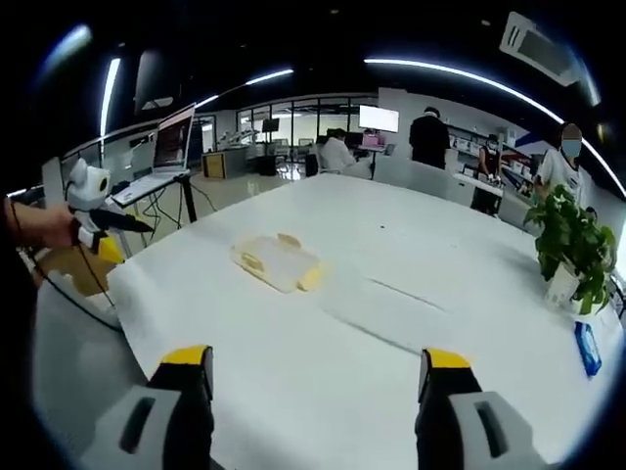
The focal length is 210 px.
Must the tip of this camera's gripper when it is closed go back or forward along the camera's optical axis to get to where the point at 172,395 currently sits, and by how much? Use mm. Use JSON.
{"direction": "back", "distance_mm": 76}

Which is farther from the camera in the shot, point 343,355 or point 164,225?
point 164,225

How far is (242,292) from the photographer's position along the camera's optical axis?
323 millimetres

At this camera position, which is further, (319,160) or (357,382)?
(319,160)

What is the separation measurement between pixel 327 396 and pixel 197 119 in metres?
7.351

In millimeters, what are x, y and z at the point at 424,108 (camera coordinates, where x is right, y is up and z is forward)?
(2573, 3361, 3460)

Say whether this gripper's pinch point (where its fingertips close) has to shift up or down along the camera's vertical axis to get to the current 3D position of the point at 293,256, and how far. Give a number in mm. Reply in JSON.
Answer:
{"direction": "up", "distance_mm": 46}

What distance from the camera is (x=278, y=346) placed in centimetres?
24.1

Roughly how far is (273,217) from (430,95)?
5.352m

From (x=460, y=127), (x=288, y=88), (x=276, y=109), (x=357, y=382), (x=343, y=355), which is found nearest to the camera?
(x=357, y=382)

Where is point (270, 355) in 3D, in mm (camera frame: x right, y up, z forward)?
(-54, -129, 227)

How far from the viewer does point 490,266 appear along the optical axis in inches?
15.47

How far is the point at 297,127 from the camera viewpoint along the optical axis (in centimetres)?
521.8

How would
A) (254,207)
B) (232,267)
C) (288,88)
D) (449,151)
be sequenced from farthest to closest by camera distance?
(288,88)
(449,151)
(254,207)
(232,267)

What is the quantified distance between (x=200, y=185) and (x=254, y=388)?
514.5 cm

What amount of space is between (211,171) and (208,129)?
1934 mm

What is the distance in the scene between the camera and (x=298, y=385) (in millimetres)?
196

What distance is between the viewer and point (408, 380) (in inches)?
7.63

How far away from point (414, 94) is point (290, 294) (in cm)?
549.3

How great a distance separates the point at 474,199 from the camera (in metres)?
2.148

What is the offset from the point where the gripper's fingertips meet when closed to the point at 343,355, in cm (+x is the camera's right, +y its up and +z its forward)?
(2.5, -7.4, 10.3)

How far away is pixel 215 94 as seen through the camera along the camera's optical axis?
409.8 cm

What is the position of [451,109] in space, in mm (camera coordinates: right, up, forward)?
(3177, 3297, 3116)

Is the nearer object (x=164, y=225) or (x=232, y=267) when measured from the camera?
(x=232, y=267)

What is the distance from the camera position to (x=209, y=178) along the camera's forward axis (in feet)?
15.652

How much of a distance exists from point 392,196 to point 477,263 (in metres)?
0.522

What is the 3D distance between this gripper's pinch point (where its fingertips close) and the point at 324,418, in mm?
122
